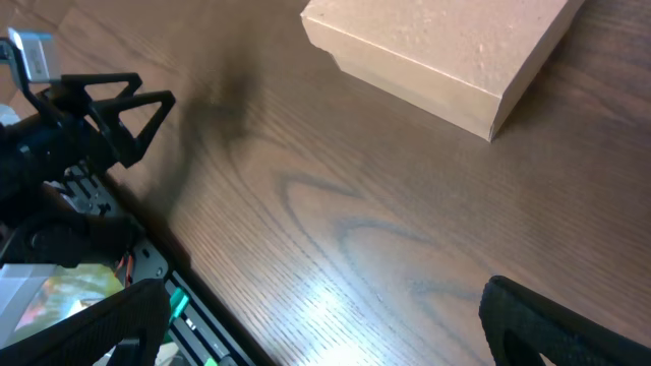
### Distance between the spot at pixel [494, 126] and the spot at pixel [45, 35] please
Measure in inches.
15.5in

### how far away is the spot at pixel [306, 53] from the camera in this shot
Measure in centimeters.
42.9cm

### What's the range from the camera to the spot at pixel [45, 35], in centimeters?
28.3cm

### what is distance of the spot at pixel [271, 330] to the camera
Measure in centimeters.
36.2cm

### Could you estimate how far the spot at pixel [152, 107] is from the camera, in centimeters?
52.3cm

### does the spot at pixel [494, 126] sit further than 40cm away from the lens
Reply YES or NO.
NO

